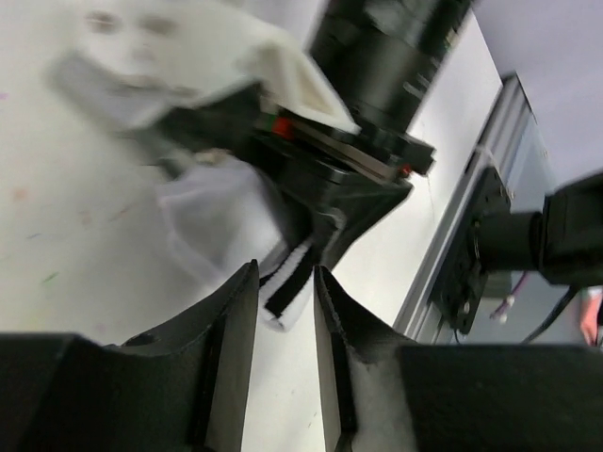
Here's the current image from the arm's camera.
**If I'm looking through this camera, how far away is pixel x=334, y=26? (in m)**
0.139m

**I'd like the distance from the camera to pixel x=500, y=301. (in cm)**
44.5cm

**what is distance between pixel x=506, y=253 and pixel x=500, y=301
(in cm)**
11.5cm

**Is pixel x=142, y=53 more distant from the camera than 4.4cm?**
yes

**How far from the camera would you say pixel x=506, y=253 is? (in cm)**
35.9cm

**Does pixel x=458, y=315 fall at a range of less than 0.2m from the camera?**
no

